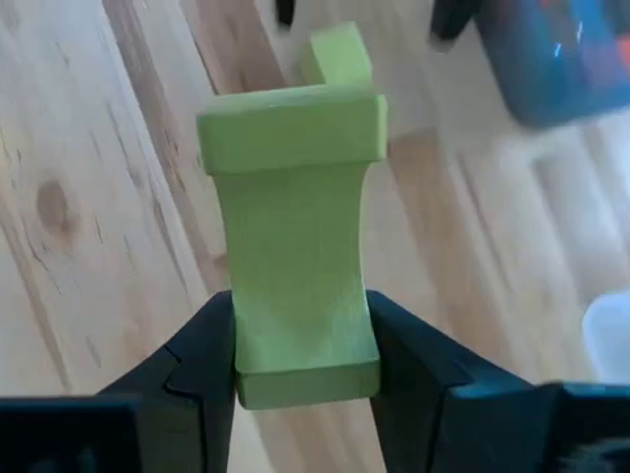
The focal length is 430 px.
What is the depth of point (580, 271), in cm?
27.7
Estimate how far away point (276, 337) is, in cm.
8.8
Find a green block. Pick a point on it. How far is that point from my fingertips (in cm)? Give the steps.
Where the fingertips would meet: pixel (298, 309), depth ≈ 10.9 cm
Green block: pixel (293, 139), depth ≈ 7.4 cm
Forward = object depth - fingertip depth = 7.4 - 10.9 = -3.5 cm
Right of the fingertips ≈ -0.4 cm
Down from the fingertips ≈ -3.5 cm
Distance = √(forward² + right² + down²) = √((-3.5)² + (-0.4)² + (-3.5)²) = 5.0 cm
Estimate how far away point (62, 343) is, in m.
0.24
